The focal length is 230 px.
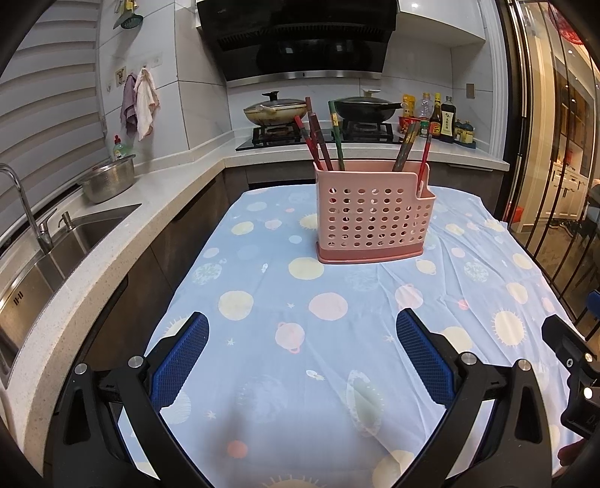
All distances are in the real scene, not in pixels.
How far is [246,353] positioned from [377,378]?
0.145 m

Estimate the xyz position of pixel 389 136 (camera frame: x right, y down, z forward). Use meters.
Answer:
(0.409, -0.491, 0.923)

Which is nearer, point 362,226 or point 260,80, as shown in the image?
point 362,226

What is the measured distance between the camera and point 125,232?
377mm

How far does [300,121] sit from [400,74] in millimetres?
1264

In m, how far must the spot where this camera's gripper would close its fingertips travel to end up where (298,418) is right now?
0.137

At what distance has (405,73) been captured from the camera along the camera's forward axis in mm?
1015

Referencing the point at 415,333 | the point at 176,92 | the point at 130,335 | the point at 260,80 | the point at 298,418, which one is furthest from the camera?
the point at 260,80

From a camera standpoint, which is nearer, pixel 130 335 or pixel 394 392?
pixel 394 392

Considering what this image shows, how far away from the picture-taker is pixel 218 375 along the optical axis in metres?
0.212

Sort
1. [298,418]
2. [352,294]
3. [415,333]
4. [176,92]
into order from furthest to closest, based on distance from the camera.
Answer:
[176,92] > [352,294] > [298,418] > [415,333]

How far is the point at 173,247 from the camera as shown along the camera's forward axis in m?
0.518

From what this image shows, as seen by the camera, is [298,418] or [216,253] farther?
[216,253]

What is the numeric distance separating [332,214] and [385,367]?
20.7 cm

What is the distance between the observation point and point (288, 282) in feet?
1.077

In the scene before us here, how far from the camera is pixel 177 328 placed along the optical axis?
264 millimetres

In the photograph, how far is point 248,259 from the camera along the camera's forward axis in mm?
376

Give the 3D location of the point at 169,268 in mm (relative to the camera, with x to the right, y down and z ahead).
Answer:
(-319, 60, 496)

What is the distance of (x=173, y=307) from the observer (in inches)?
11.56

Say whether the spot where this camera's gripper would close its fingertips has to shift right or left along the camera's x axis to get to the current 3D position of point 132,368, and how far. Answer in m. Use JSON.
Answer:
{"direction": "left", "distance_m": 0.058}

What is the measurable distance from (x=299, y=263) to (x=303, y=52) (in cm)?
117.0

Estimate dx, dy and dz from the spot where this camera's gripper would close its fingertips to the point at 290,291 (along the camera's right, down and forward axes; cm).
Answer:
(-1.4, 3.1, 18.4)

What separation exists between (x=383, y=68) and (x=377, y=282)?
4.449 ft

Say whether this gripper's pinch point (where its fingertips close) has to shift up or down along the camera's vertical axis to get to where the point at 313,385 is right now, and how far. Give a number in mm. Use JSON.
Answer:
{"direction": "down", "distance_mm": 108}

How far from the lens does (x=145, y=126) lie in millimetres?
662

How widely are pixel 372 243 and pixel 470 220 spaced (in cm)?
31.8

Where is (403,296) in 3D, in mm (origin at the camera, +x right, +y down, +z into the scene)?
(140, 71, 288)
